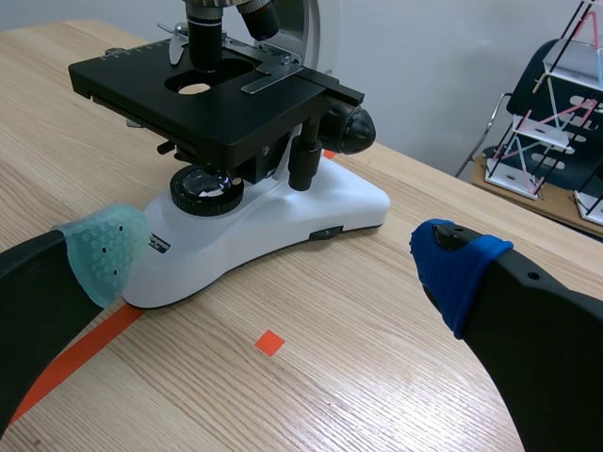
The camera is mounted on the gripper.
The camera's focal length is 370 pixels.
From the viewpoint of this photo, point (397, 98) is 53.2 inches away.
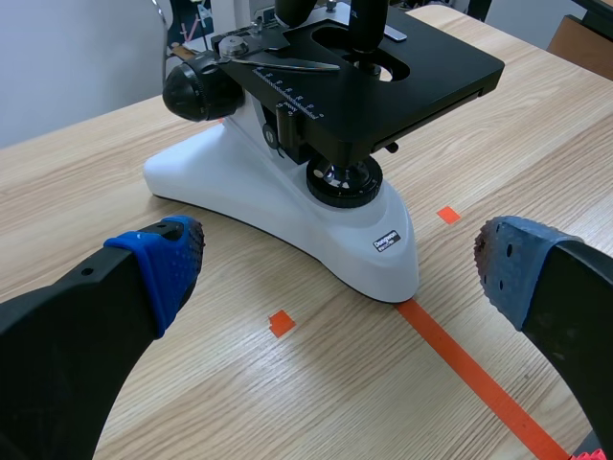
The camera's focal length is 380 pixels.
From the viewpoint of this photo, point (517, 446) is 10.6 inches away.
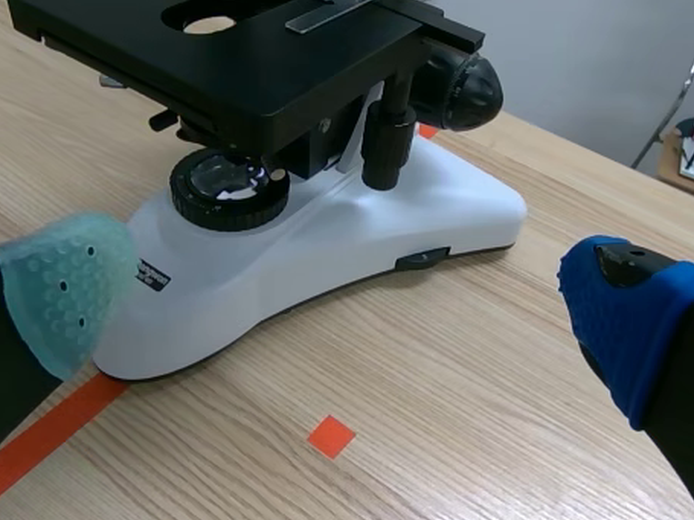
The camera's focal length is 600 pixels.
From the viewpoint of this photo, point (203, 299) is 12.3 inches away.
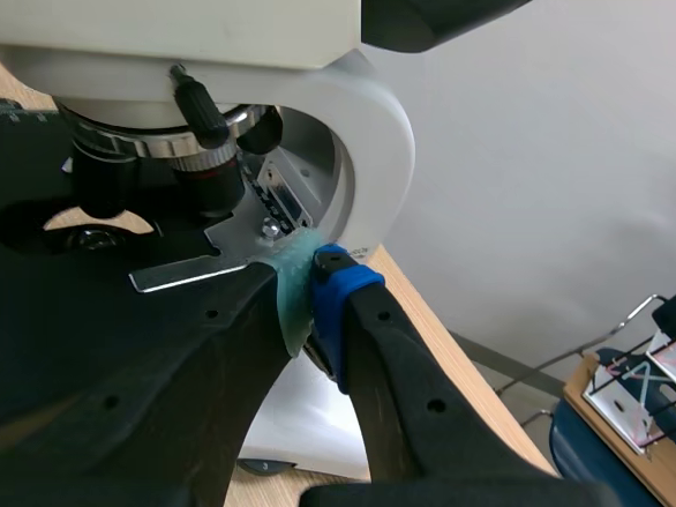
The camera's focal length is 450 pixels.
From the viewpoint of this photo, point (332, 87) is 5.9 inches away.
